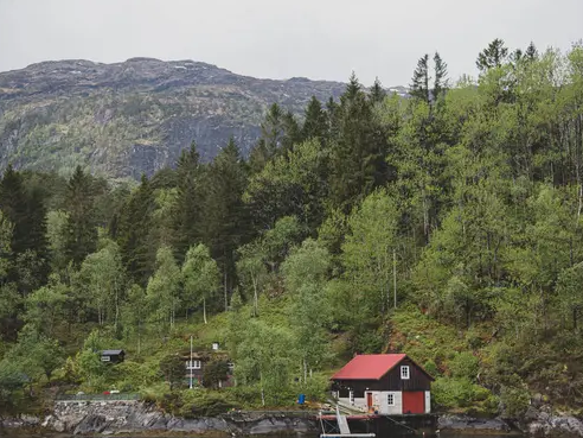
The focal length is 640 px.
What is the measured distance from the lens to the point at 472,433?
191 feet

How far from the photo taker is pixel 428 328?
7338 centimetres

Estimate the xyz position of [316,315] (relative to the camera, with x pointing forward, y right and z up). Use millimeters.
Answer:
(70324, 2790, -10487)

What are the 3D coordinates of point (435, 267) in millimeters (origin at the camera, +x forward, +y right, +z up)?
(75827, 17026, -5748)

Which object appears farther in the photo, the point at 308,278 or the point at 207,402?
the point at 308,278

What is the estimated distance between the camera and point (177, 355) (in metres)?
74.6

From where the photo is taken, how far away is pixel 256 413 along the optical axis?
6342cm

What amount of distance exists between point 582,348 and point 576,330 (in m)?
2.32

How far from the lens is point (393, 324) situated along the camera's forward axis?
7565 centimetres

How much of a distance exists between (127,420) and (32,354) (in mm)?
15264

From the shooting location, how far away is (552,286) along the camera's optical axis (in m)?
69.8

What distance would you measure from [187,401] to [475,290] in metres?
34.3

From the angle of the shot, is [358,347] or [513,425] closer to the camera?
[513,425]

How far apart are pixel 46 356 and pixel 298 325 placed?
29214 mm

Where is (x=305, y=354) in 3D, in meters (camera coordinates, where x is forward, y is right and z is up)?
(68.27, 1.45, -14.33)

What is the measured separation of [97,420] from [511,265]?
4691cm

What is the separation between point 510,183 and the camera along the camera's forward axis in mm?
79278

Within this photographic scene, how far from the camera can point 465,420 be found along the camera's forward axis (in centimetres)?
6038

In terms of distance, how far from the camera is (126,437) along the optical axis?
208 feet

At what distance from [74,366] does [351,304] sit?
110ft
